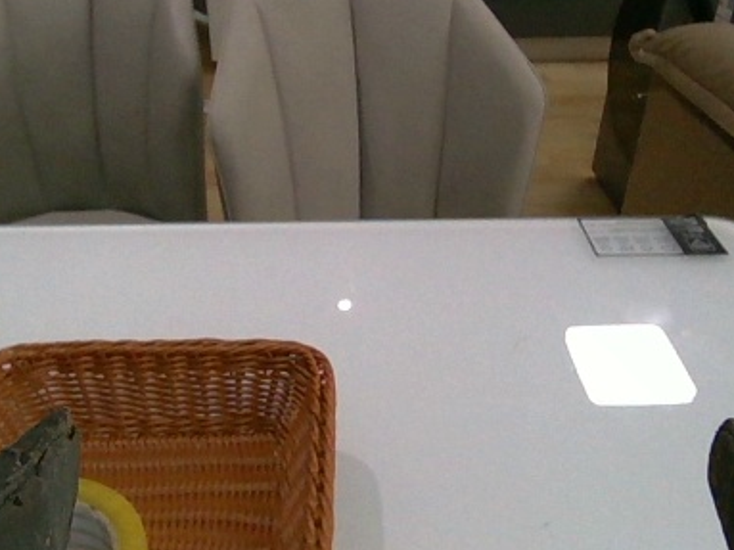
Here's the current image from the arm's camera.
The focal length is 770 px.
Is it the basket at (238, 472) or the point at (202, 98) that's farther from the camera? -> The point at (202, 98)
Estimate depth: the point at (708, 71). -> 140.6 cm
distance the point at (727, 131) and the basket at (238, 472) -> 116.5 cm
